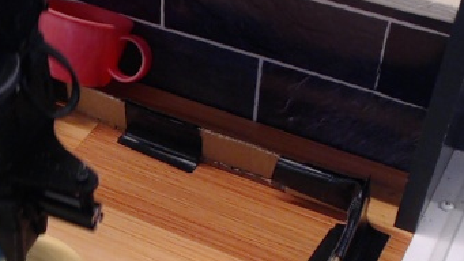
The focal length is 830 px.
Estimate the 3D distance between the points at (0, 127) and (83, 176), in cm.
4.0
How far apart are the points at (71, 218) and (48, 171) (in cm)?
2.6
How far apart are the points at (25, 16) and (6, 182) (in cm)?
8.5
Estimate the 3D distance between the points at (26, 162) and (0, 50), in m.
0.055
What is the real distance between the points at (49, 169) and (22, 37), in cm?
6.0
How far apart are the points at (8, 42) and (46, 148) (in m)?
0.063
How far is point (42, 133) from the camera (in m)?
0.365
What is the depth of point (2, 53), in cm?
31.9
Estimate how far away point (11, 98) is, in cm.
33.6
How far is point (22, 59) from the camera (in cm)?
33.4
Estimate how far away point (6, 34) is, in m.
0.301
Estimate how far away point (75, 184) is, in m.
0.345
